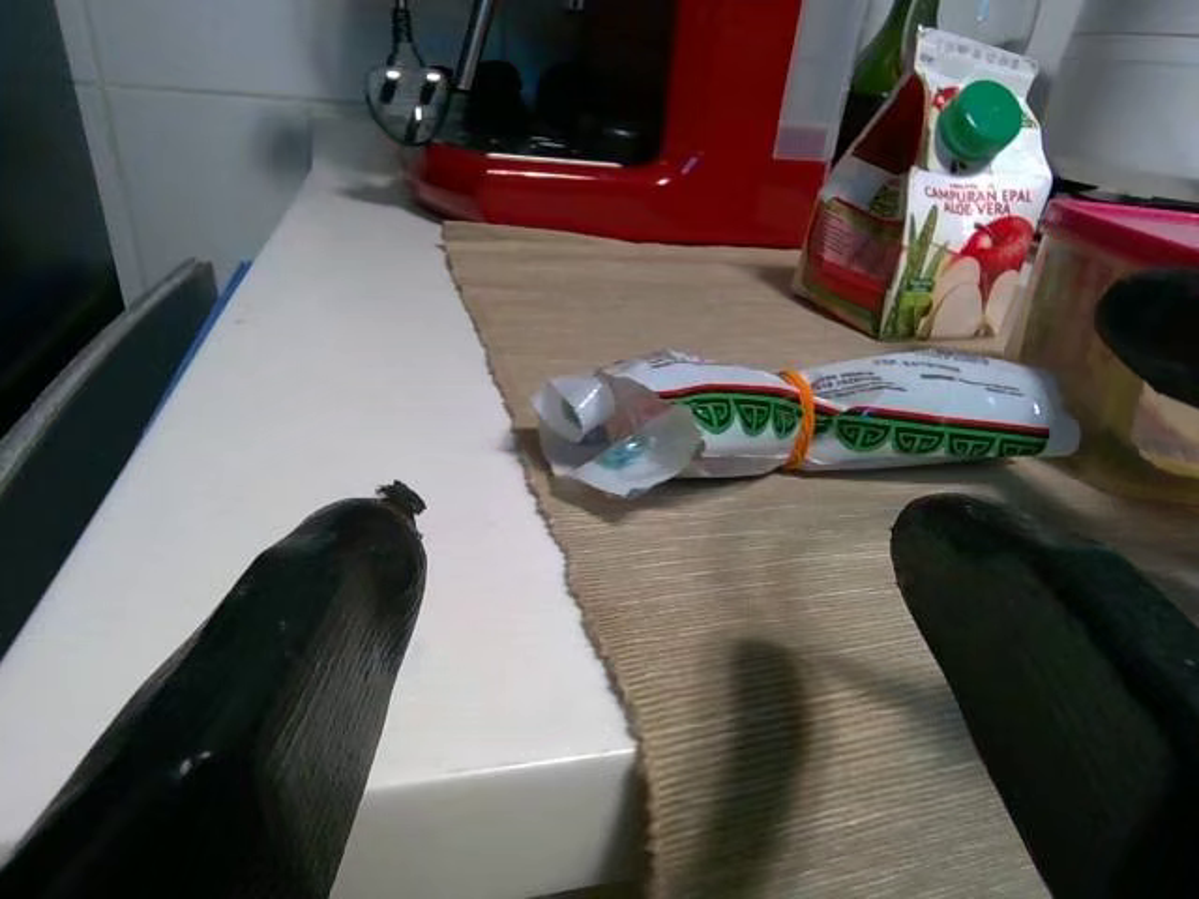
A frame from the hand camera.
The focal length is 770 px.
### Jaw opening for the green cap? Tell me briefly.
About 3.1 cm.

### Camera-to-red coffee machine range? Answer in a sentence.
Its depth is about 41.9 cm.

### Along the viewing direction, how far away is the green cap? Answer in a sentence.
That's 29.7 cm.

